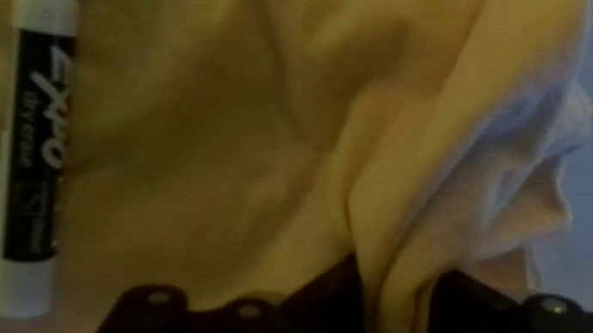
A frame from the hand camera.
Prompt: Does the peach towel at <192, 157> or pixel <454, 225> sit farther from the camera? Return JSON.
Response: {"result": "peach towel at <192, 157>"}

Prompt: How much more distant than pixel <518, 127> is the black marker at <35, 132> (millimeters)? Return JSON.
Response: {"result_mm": 23}

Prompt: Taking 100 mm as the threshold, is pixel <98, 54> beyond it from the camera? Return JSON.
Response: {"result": true}

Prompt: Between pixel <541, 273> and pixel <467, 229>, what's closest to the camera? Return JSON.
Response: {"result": "pixel <467, 229>"}

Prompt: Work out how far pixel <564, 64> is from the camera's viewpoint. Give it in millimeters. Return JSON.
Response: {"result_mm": 134}

